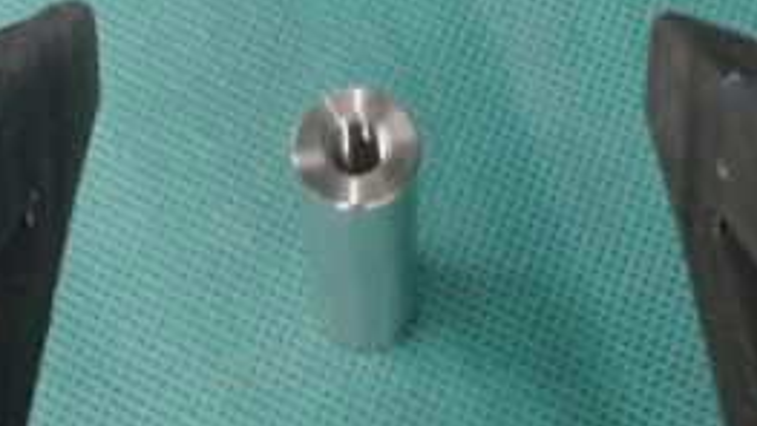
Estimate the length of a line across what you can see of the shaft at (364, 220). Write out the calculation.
Physical size ≈ 1.1 cm
Endpoints: (303, 220), (415, 220)
Apparent size = 415 − 303 = 112 px
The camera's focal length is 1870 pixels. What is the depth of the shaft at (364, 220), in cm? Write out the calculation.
Depth = focal length × physical size / apparent size = 1870 × 1.1 / 112 = 18.4 cm
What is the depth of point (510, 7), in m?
0.229
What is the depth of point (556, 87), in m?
0.225
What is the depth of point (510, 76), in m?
0.225
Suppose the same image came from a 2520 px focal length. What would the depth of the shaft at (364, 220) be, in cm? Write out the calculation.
Depth = focal length × physical size / apparent size = 2520 × 1.1 / 112 = 24.8 cm
